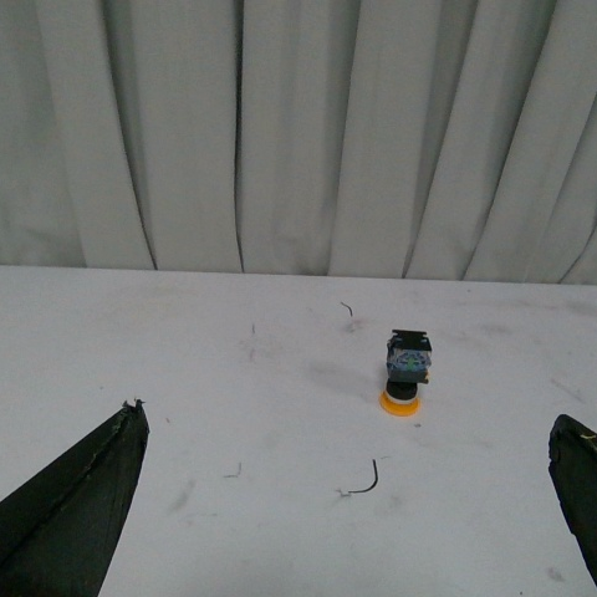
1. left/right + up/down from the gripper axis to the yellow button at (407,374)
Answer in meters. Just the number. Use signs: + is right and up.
[0.092, -0.210]
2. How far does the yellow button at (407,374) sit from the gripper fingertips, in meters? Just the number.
0.363
